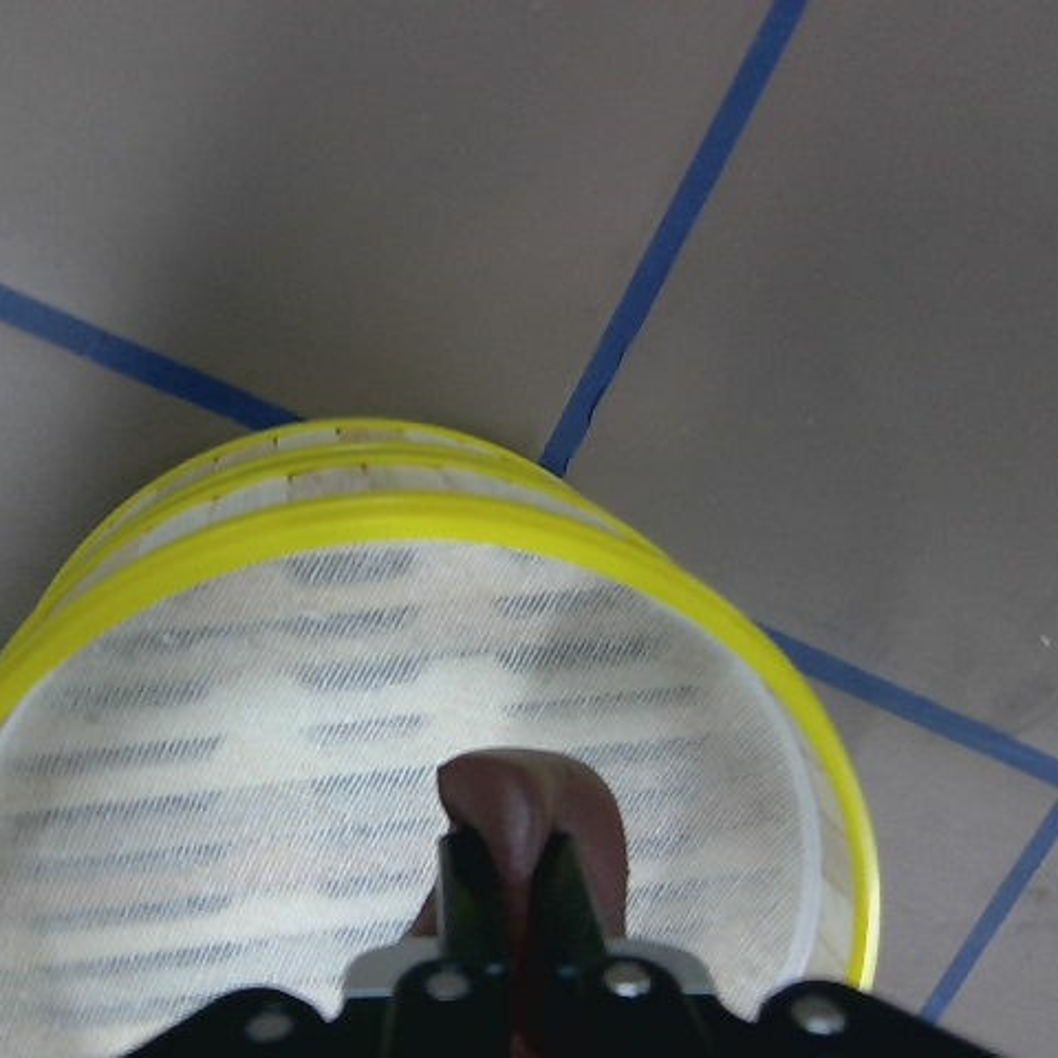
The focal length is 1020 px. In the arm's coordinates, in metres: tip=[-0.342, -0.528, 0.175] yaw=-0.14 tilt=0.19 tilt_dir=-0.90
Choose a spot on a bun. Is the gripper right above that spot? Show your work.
Bun: at (536, 825)
Spot straight below the gripper: (428, 687)
Error right in the picture ≈ 0.003 m
Error up in the picture ≈ 0.017 m, ignoring height (the point only appears below the landing spot because of the viewpoint)
Picture right, in the arm's axes = (cos(yaw), sin(yaw)) = (cos(-0.14), sin(-0.14)) = (0.990, -0.140)
Picture up, in the arm's axes = (-sin(yaw), cos(yaw)) = (0.140, 0.990)
Move = error right × picture right + error up × picture up = 0.003 × (0.990, -0.140) + 0.017 × (0.140, 0.990) = (0.005, 0.016) m
New position = tip + move = (-0.342, -0.528) + (0.005, 0.016) = (-0.337, -0.512) m
Length of the move = √(0.005² + 0.016²) = 0.017 m
Lined up (within 0.02 m)? 0.017 < 0.02, so yes
